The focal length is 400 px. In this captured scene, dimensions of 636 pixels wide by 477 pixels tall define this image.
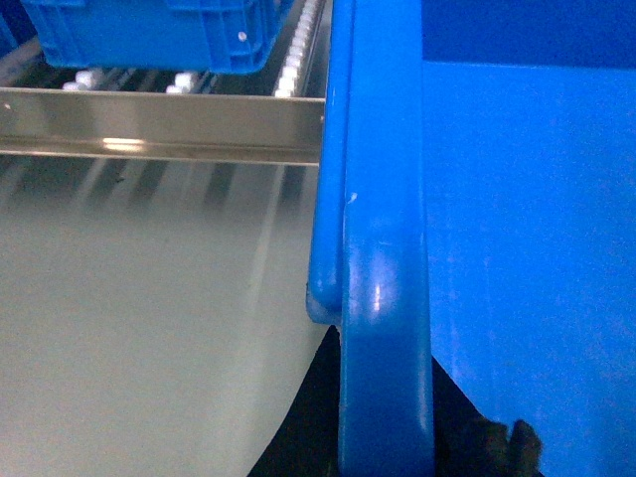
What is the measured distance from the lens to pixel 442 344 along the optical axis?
0.222m

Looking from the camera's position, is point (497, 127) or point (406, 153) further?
point (497, 127)

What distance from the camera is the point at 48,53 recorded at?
62.9 cm

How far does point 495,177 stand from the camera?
0.251m

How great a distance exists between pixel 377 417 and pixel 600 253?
0.236 metres

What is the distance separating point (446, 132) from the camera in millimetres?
262

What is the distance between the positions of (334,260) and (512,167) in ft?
0.730

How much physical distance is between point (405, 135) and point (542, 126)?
0.769 feet

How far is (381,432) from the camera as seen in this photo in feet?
0.201

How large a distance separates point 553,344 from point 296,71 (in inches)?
20.48

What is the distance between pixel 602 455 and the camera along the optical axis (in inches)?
7.87

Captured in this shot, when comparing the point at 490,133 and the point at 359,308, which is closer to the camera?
the point at 359,308

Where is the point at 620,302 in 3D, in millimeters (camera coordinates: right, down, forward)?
(170, 32, 230)

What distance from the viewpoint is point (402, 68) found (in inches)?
3.15

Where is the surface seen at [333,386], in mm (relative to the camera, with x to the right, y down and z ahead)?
(1, 24, 68)

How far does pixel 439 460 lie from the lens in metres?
0.061

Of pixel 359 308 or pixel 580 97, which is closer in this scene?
pixel 359 308

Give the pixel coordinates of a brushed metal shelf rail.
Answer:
(158, 124)
